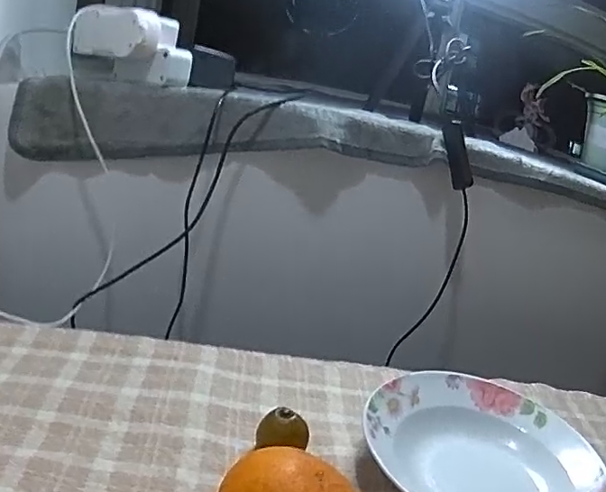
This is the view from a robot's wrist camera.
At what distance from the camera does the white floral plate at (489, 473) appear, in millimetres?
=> About 330 millimetres.
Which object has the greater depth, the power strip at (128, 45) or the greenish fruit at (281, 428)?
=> The power strip.
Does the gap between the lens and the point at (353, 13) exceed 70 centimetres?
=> Yes.
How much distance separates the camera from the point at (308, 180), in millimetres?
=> About 558 millimetres.
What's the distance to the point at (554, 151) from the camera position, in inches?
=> About 50.3 inches.
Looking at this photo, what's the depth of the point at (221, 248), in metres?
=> About 0.572 metres.
